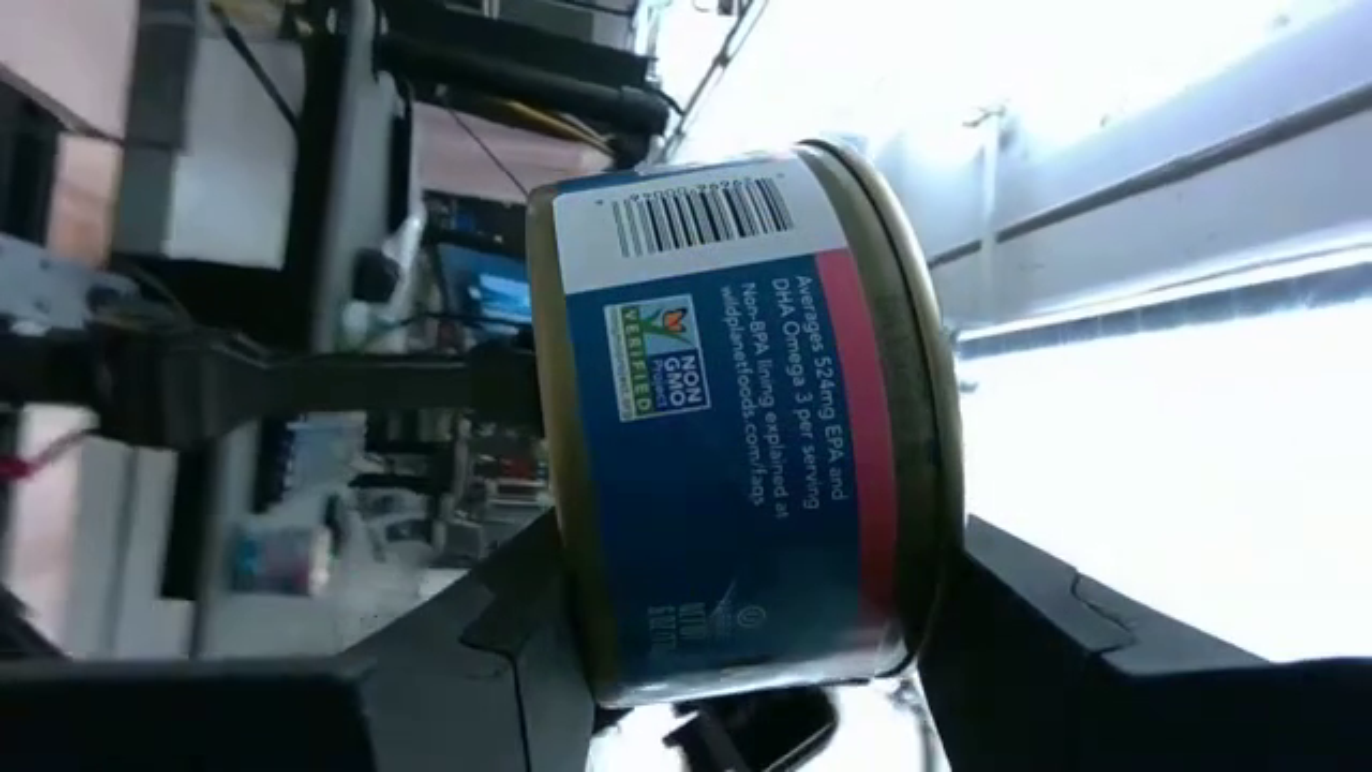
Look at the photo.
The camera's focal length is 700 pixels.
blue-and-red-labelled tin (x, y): x=729, y=408
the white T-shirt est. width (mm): not visible
